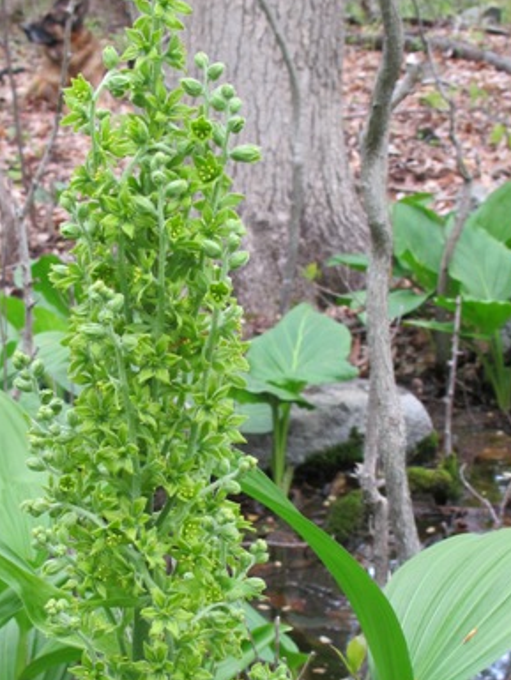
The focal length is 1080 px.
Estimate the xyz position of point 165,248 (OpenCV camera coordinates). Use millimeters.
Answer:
(-100, -100, 1203)

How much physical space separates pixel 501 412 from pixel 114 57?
447 cm

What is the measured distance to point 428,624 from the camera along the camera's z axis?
1.76 metres

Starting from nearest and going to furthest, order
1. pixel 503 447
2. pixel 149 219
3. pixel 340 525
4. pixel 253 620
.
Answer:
pixel 149 219 < pixel 253 620 < pixel 340 525 < pixel 503 447

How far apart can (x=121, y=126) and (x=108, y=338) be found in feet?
0.84

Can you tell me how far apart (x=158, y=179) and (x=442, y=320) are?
15.0ft

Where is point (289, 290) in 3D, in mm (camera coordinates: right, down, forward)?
(141, -209, 4755)

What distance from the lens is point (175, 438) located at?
1.25 metres

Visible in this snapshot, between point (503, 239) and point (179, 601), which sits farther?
point (503, 239)

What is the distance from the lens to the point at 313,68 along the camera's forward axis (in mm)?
5731

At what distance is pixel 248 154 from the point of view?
4.09ft

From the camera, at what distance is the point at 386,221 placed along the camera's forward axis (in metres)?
2.68

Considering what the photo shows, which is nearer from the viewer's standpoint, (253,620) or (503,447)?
(253,620)

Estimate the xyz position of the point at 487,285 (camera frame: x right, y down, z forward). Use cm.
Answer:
(109, -25, 530)

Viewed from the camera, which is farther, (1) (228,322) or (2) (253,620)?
(2) (253,620)

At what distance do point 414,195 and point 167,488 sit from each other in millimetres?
4985

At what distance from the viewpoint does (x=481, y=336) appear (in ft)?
17.3

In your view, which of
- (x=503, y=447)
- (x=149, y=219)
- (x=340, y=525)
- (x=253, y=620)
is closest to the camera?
(x=149, y=219)

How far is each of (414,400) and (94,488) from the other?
3704mm

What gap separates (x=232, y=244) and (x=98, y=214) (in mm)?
154

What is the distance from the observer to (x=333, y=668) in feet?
10.8

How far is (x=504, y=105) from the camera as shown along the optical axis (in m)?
9.31

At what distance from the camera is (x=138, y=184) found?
4.07 feet
